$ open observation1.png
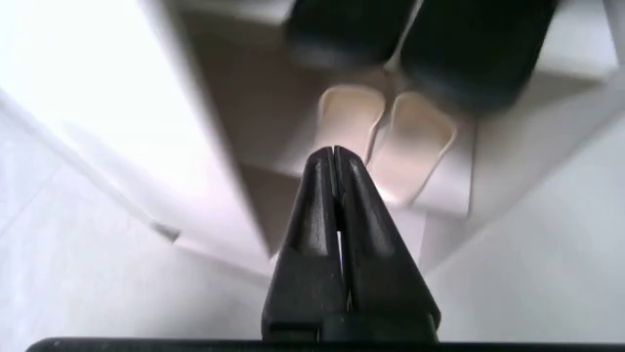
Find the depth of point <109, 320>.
Relative to the camera, point <109, 320> sits at a depth of 68.5 centimetres.
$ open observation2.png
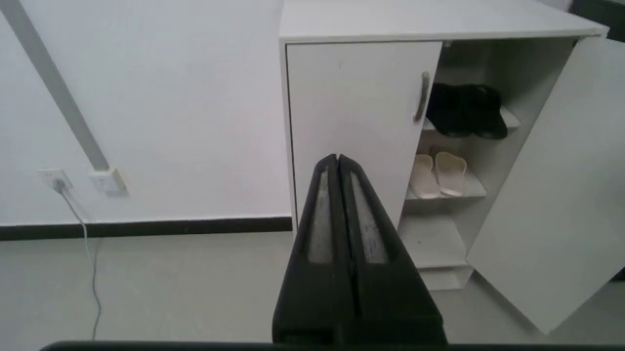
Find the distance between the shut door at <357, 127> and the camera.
The shut door at <357, 127> sits 53.6 centimetres from the camera.
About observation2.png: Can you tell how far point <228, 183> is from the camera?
Measured from the camera, point <228, 183> is 94.7 centimetres away.
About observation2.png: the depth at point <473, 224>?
The camera depth at point <473, 224> is 83.0 centimetres.
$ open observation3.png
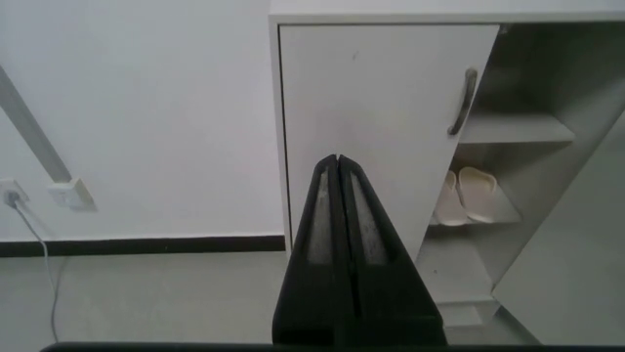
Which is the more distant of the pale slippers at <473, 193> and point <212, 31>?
When the pale slippers at <473, 193> and point <212, 31> are compared by camera distance, the farther is the pale slippers at <473, 193>.
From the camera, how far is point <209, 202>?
From where the picture was taken, point <209, 202> is about 82.0 centimetres away.
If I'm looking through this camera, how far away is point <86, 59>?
In this image, the depth of point <86, 59> is roughly 57.7 centimetres.
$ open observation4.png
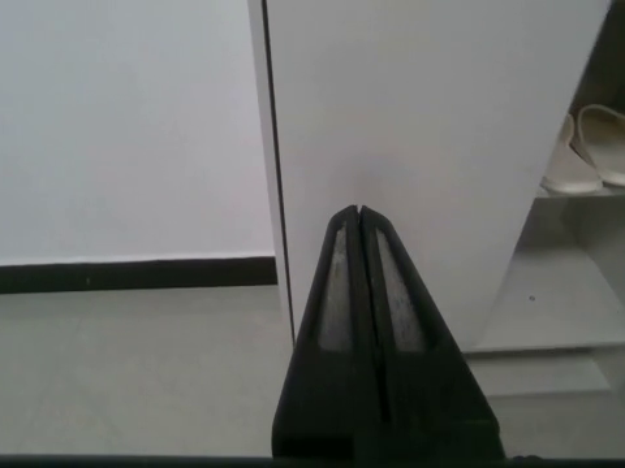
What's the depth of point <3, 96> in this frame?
The depth of point <3, 96> is 56.3 centimetres.
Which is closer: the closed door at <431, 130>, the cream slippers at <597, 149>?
Depth-wise, of the closed door at <431, 130> and the cream slippers at <597, 149>, the nearer is the closed door.
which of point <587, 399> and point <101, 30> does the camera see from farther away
Of the two, point <587, 399> and point <101, 30>, the farther is point <587, 399>.
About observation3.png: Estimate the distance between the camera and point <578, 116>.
The picture puts point <578, 116> at a depth of 49.4 centimetres.
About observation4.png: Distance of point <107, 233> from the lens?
Point <107, 233> sits 71.0 centimetres from the camera.
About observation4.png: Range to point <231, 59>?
Measured from the camera, point <231, 59> is 53.6 centimetres away.
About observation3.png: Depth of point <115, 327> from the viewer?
Point <115, 327> appears at a camera distance of 79.6 centimetres.
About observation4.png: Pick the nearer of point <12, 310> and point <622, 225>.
Comparing point <12, 310> and point <622, 225>, the smaller distance from the camera belongs to point <622, 225>.
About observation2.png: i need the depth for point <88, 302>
Seen from the camera, point <88, 302> lies at a depth of 92.3 centimetres.
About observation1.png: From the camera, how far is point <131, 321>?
The distance between the lens and point <131, 321> is 68.6 centimetres.
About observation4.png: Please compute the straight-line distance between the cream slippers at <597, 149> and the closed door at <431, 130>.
In the real scene, the cream slippers at <597, 149> and the closed door at <431, 130> are separated by 28.6 centimetres, point to point.
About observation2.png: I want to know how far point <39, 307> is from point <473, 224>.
The distance of point <39, 307> from point <473, 224> is about 123.3 centimetres.
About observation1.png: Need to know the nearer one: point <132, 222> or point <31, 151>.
Of the two, point <132, 222> and point <31, 151>, the one nearest the camera is point <132, 222>.
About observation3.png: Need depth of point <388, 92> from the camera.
The distance from the camera to point <388, 92> is 36.0 centimetres.
